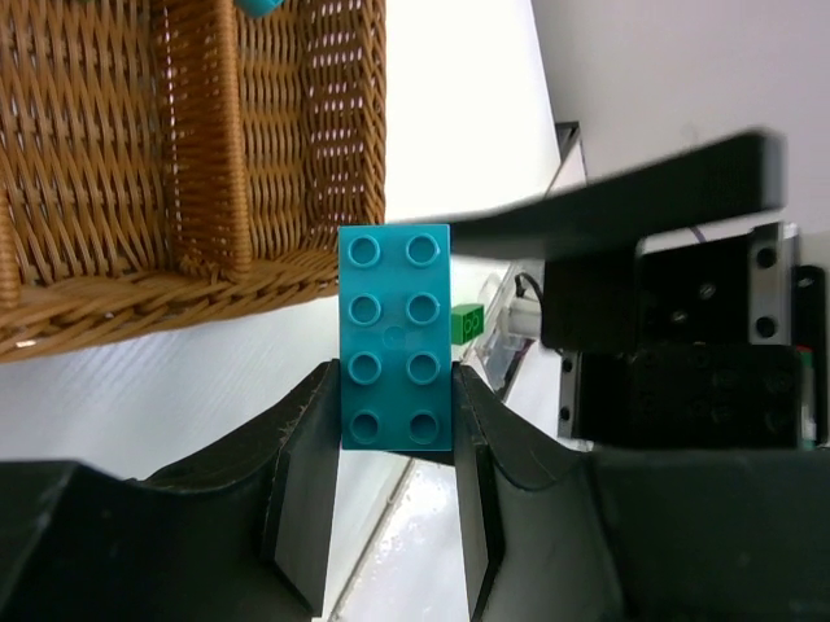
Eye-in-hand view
**Question:** Need depth of the cyan-blue two-by-four studded brick from the camera. (Unit: cm)
**Answer:** 14.3

**Question:** How much does the cyan-blue two-by-four studded brick measure along its longest side, in cm?
**Answer:** 6.4

**Question:** Hey, how wide's the cyan-blue two-by-four studded brick, in cm?
**Answer:** 3.1

